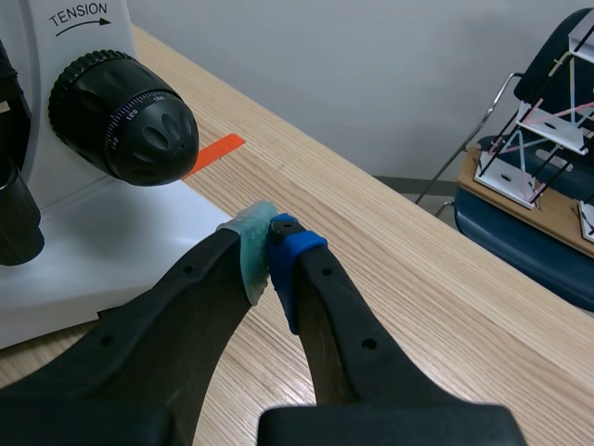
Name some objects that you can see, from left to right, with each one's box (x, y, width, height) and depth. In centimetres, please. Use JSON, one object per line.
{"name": "white machine", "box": [0, 0, 228, 348], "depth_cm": 16.3}
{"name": "orange tape strip", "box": [185, 134, 61, 44], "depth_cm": 38.1}
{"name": "blue chair", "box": [415, 8, 179, 195], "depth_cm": 84.7}
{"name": "blue chair", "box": [454, 189, 140, 123], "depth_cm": 79.8}
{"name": "white machine", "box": [474, 11, 120, 232], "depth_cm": 82.2}

